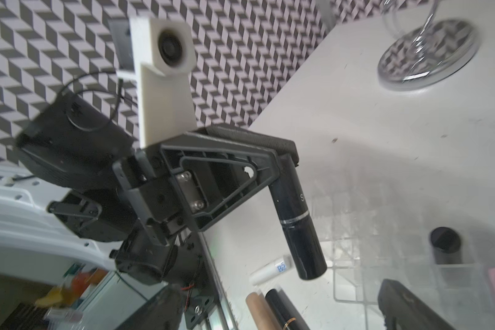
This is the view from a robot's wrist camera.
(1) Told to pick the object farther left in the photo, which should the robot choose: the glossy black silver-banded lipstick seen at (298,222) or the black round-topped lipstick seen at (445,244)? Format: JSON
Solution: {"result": "the glossy black silver-banded lipstick"}
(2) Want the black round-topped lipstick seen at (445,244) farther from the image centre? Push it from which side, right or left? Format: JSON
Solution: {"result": "left"}
